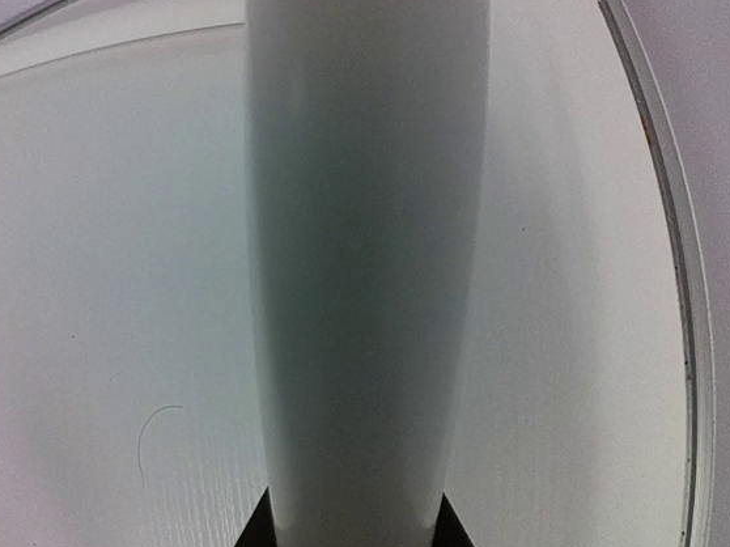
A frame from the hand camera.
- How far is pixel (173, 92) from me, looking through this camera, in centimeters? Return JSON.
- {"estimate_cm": 22.6}
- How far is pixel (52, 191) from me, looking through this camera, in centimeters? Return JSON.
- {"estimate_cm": 22.8}
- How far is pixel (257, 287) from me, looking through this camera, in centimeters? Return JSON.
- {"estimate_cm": 19.9}
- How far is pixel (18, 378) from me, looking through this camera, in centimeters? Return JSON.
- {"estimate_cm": 21.2}
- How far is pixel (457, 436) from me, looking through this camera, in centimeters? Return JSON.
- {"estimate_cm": 18.0}
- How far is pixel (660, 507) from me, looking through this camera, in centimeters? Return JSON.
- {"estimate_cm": 16.2}
